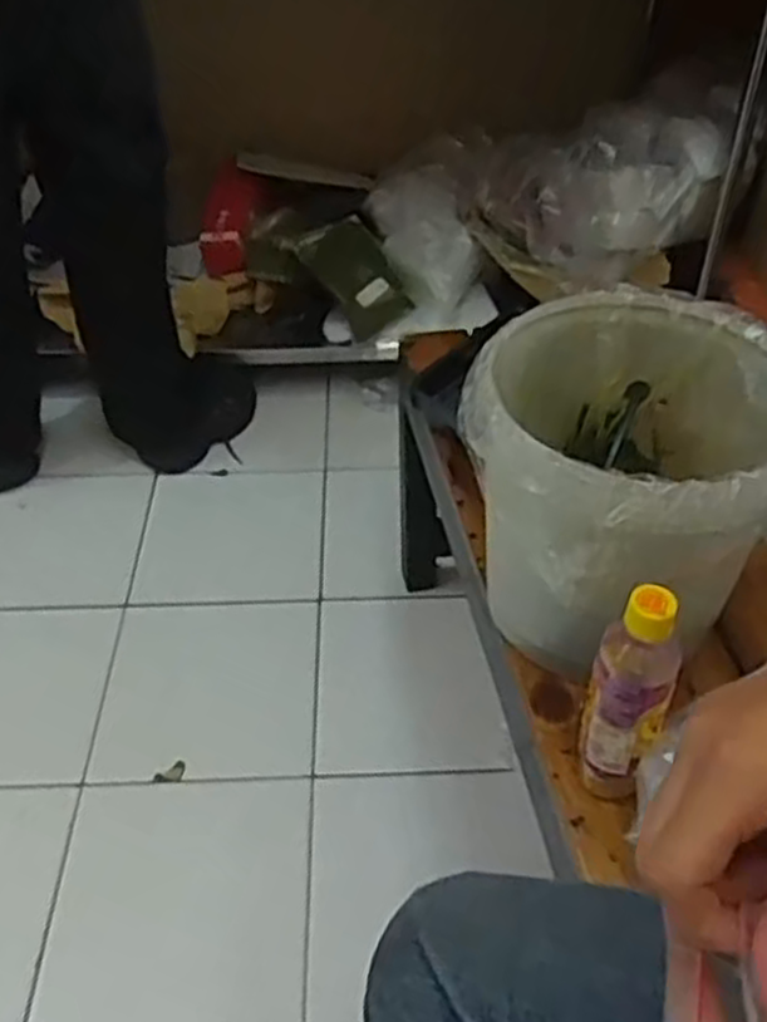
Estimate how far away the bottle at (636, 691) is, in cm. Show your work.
Edge pixels: (663, 585), (596, 794)
Real span ≈ 15.6 cm
Apparent span = √((663 − 596)² + (794 − 585)²) = 219 px
Focal length ≈ 930 px
Depth = focal length × real span / apparent span = 930 × 15.6 / 219 = 66.2 cm
